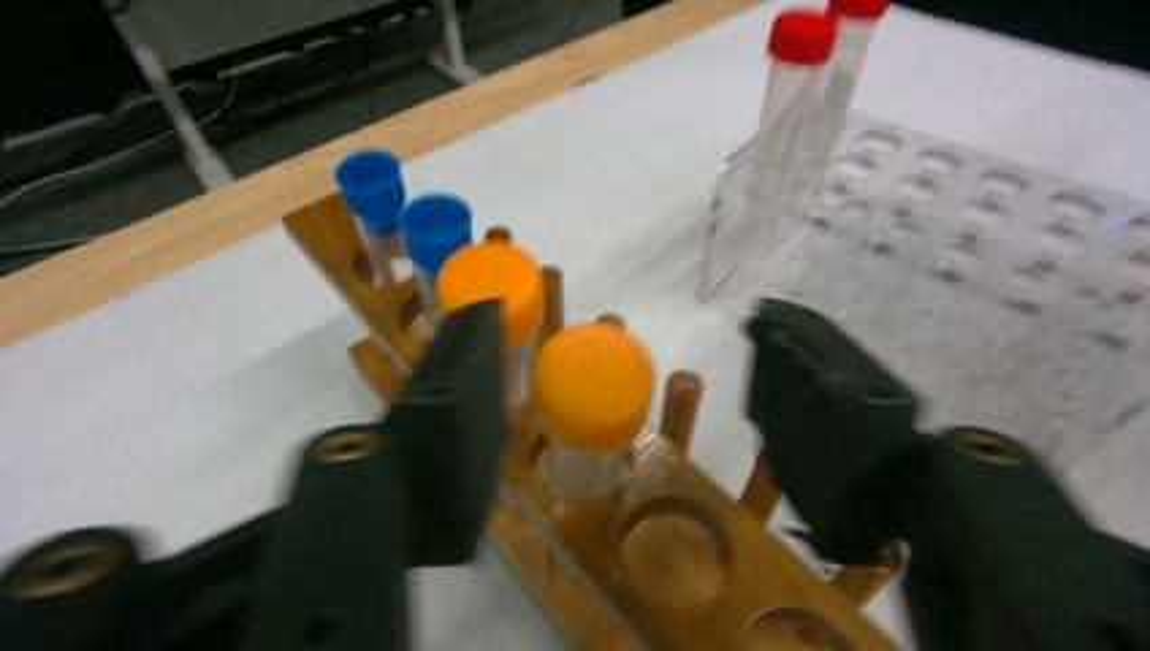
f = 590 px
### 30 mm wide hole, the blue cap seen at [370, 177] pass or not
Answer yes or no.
Yes

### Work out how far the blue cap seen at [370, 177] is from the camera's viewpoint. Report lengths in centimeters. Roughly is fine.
15 cm

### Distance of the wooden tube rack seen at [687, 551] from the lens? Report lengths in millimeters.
128 mm

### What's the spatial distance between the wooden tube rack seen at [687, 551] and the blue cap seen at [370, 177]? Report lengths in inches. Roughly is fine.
5 in

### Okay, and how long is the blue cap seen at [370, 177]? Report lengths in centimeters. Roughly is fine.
2 cm

